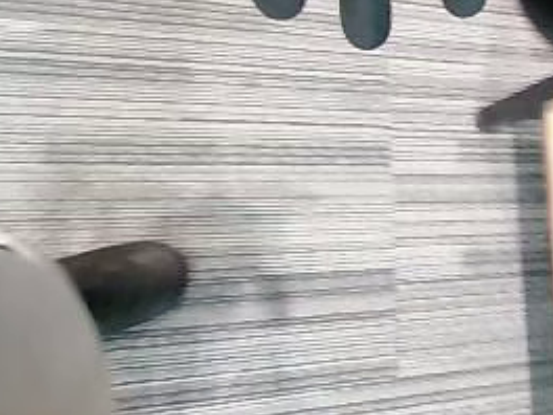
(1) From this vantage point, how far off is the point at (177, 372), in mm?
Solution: Roughly 529 mm from the viewpoint.
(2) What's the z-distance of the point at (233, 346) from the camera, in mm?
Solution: 537 mm, roughly.
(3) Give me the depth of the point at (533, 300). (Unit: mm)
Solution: 583 mm.
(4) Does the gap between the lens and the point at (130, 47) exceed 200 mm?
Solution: Yep
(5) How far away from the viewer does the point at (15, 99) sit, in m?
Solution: Its depth is about 0.518 m.
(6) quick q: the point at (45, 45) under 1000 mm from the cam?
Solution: Yep
